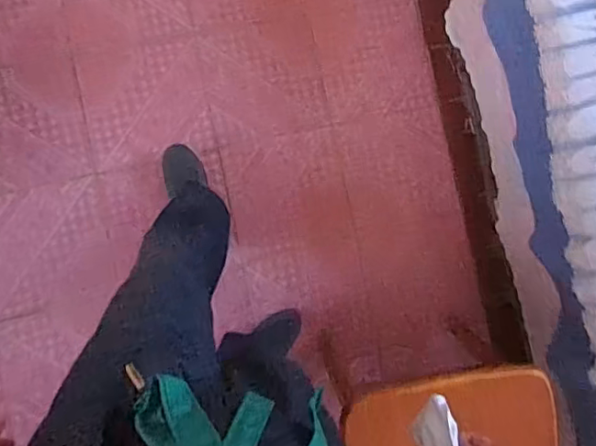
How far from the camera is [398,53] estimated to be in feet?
4.963

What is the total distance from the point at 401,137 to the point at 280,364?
0.663m

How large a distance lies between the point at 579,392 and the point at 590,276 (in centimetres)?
25.6

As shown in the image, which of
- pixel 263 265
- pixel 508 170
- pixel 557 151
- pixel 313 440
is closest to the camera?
pixel 313 440

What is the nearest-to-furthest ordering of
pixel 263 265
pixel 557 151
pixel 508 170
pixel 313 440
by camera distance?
pixel 313 440 < pixel 557 151 < pixel 508 170 < pixel 263 265

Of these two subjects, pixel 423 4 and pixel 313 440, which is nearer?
pixel 313 440

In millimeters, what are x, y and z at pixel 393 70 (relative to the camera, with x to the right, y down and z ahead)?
(264, -420, 1514)

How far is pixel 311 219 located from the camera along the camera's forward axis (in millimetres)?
1516

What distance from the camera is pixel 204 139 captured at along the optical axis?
1479 millimetres

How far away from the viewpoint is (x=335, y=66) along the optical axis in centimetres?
148.1

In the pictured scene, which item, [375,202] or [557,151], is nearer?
[557,151]

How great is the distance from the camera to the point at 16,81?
1410 mm

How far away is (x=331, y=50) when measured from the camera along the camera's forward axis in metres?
1.477

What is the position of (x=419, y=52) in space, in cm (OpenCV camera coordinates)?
(33.8, -47.2, 151.9)

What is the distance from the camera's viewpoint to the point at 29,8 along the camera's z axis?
1.399 meters

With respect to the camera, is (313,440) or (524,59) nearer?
(313,440)

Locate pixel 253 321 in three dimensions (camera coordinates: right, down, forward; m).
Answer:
(-0.102, 0.233, 1.472)

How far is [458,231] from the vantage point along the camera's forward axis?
156.8 centimetres

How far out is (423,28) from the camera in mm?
1522

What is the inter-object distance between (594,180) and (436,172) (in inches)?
20.03

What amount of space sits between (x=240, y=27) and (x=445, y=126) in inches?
24.35

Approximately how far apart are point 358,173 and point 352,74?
0.874 feet

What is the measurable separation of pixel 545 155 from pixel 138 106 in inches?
38.32
